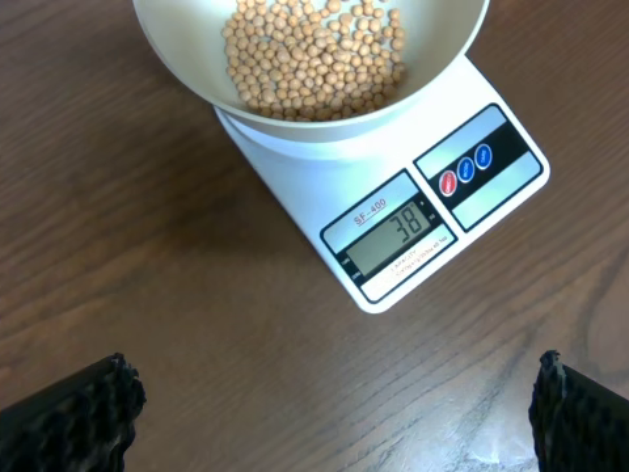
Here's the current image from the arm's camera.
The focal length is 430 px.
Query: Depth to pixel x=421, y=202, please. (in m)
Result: 0.258 meters
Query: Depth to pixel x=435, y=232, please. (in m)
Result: 0.257 meters
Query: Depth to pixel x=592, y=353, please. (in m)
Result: 0.255 meters
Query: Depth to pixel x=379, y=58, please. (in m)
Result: 0.247 meters
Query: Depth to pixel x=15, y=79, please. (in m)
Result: 0.305 meters
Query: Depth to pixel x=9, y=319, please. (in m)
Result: 0.278 meters
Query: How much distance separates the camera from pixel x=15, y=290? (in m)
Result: 0.281 meters
